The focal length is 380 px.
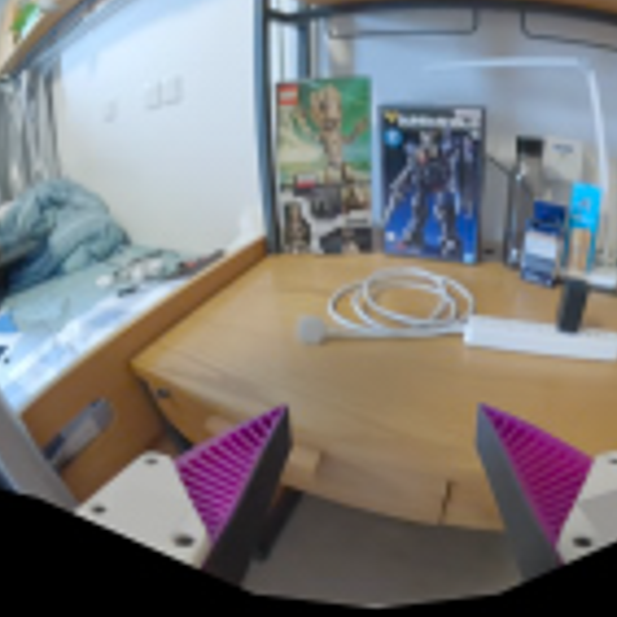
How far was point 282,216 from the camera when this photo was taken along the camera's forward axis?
78.4 centimetres

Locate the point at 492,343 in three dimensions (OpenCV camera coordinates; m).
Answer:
(0.238, 0.051, 0.462)

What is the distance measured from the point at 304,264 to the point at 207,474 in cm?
66.8

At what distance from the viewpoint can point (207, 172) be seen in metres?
1.105

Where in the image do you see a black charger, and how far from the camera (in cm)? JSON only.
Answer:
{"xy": [566, 304], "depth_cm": 40.0}

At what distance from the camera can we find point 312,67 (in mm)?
788

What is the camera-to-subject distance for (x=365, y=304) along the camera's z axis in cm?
60.3

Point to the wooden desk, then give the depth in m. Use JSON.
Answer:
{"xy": [326, 396], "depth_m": 0.437}

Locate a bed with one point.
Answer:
(41, 247)

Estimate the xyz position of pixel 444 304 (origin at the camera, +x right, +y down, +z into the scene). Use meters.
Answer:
(0.207, -0.004, 0.563)

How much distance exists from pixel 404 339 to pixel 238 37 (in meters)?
0.911

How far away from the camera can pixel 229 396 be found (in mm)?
451

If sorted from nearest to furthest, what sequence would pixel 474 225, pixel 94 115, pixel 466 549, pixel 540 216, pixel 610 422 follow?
pixel 610 422 < pixel 540 216 < pixel 474 225 < pixel 466 549 < pixel 94 115

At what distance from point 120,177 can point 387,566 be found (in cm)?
161.6

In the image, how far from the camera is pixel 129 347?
531 millimetres

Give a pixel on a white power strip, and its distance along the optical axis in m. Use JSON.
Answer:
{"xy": [544, 334], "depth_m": 0.427}

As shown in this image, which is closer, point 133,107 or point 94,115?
point 133,107

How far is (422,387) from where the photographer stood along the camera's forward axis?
42.6cm

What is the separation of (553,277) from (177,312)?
2.115 ft

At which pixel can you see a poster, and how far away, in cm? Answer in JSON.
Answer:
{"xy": [431, 177], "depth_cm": 63.2}

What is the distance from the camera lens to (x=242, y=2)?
78.7 centimetres

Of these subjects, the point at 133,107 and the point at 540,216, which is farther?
the point at 133,107
